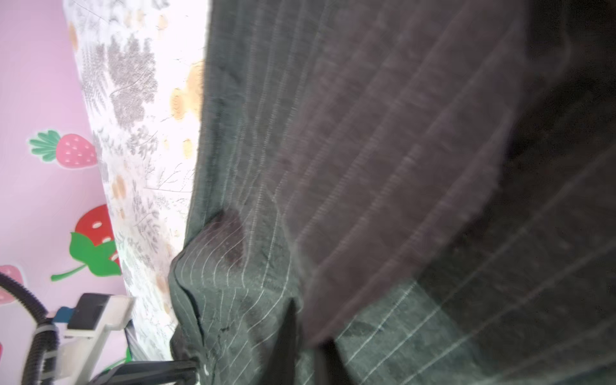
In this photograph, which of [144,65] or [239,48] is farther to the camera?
[144,65]

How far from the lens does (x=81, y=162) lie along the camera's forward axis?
0.440 meters

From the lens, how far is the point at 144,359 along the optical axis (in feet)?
1.625

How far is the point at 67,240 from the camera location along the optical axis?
43.7 cm

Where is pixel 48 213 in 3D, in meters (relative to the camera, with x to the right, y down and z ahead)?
(-0.491, 0.046, 0.413)

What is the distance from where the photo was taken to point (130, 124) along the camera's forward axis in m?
0.285

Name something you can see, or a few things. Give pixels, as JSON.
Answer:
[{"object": "shirt", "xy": [366, 133]}]

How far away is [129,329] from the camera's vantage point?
53.7cm

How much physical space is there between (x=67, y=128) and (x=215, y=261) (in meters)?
0.502

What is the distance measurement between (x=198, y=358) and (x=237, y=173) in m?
0.227

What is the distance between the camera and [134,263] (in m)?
0.397

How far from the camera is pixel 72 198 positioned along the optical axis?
17.21 inches

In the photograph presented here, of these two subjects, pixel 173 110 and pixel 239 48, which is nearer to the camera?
pixel 239 48

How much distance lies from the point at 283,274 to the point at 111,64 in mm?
350

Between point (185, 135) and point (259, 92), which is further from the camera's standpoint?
point (185, 135)

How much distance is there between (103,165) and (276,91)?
0.447m

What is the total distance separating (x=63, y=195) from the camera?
1.397 feet

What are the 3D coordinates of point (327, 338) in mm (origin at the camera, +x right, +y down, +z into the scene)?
(8, 48, 73)
